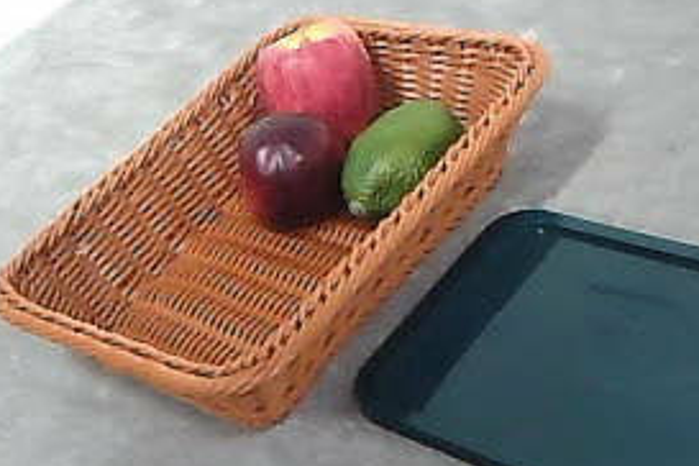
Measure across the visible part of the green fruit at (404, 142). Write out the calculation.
Real size ≈ 7.3 cm
Opposite edges: (346, 201), (442, 105)
Size in the image = √((442 − 346)² + (201 − 105)²) = 136 px
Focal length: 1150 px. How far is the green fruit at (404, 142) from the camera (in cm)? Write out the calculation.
Depth = focal length × real size / size in the image = 1150 × 7.3 / 136 = 61.7 cm
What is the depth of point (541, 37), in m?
0.75
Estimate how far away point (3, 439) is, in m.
0.61
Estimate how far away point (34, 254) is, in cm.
61.3
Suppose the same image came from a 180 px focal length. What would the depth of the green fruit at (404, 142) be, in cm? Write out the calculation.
Depth = focal length × real size / size in the image = 180 × 7.3 / 136 = 9.7 cm
